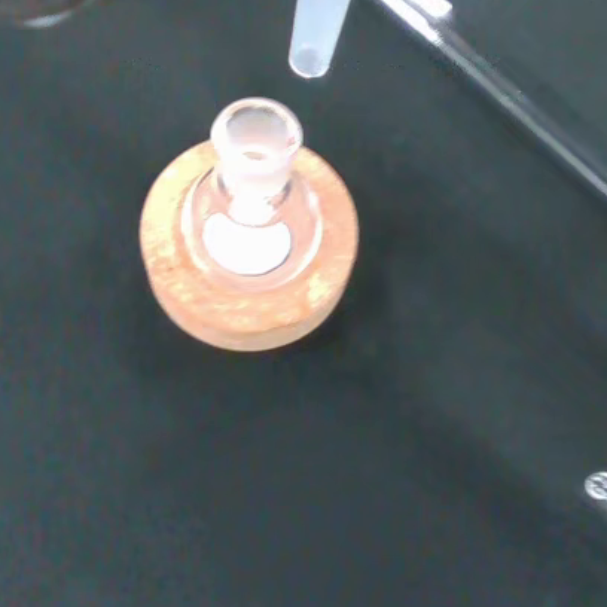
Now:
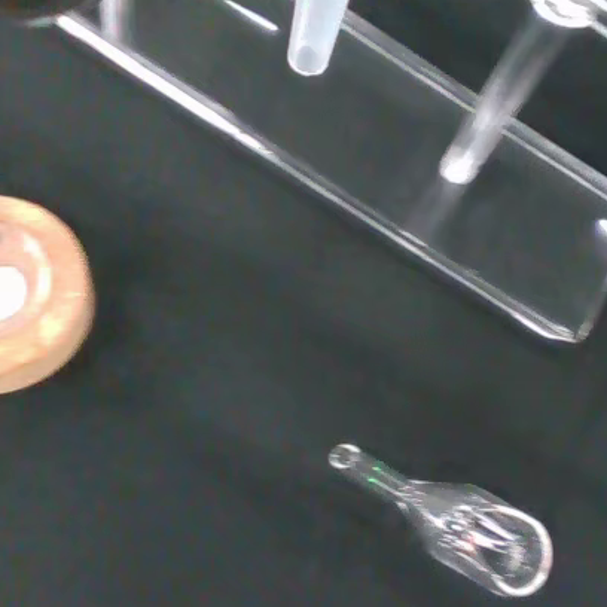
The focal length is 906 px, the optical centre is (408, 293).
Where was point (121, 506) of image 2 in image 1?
[356, 496]
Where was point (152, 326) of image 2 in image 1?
[407, 304]
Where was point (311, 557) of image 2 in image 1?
[552, 592]
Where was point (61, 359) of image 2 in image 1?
[316, 324]
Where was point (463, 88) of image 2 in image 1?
out of view
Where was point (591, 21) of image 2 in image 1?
out of view
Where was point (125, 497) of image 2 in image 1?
[362, 487]
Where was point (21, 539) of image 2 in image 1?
[252, 514]
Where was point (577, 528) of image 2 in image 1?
out of view
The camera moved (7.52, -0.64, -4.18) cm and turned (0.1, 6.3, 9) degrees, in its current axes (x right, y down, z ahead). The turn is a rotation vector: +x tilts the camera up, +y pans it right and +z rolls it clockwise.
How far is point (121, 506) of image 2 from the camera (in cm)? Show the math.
In image 1: (356, 496)
Lens distortion: small
Corrected for the turn = (356, 496) rotated by (-0.1, -6.3, -9) degrees = (288, 513)
Parallax in x = 288 - 121 = 167 px
Pixels from centre = 288 - 408 = -120 px
Depth = (focal length * move right - pixels from centre * move ahead) / parallax = (906 * 7.52 - (-120) * (-4.18)) / 167 = (6813.12 - 501.6) / 167 = 6311.52 / 167 = 37.8 cm
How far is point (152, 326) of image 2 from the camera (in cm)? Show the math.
In image 1: (407, 304)
Lens distortion: small
Corrected for the turn = (407, 304) rotated by (-0.1, -6.3, -9) degrees = (309, 314)
Parallax in x = 309 - 152 = 157 px
Pixels from centre = 309 - 408 = -99 px
Depth = (focal length * move right - pixels from centre * move ahead) / parallax = (906 * 7.52 - (-99) * (-4.18)) / 157 = (6813.12 - 413.82) / 157 = 6399.3 / 157 = 40.8 cm
